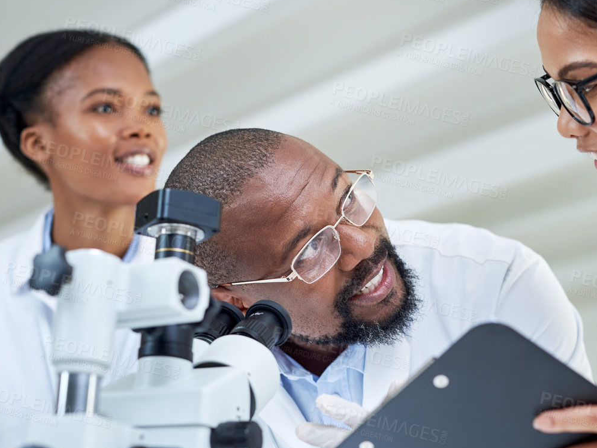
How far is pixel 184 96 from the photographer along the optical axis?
14.8 ft

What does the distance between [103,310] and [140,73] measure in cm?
195

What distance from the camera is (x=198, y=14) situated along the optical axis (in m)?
3.80

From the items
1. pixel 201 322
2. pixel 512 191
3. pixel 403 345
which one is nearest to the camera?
pixel 201 322

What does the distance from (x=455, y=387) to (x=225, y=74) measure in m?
3.52

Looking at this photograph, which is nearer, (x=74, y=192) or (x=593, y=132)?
(x=593, y=132)

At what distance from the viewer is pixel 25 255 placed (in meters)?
2.43

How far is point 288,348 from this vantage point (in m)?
2.14

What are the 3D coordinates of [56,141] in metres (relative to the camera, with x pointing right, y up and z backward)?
(-0.74, 0.25, -2.68)

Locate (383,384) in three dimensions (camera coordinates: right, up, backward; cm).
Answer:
(19, -37, -192)

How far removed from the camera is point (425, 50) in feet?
13.0

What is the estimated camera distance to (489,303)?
2.04 m

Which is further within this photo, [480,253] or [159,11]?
[159,11]

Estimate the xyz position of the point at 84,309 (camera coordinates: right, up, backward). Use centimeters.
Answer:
(-22, -9, -89)

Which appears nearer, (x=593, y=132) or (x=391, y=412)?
(x=391, y=412)

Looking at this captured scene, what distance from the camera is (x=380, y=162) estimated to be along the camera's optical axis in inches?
198

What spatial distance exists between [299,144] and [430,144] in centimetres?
291

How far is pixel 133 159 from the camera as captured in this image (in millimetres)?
2603

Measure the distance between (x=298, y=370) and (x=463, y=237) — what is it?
0.58m

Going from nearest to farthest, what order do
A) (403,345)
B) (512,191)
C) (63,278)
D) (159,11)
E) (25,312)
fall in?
(63,278) < (403,345) < (25,312) < (159,11) < (512,191)

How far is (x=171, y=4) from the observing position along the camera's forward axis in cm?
381

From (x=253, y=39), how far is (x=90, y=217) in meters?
1.72

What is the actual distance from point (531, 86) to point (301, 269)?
2.75 m
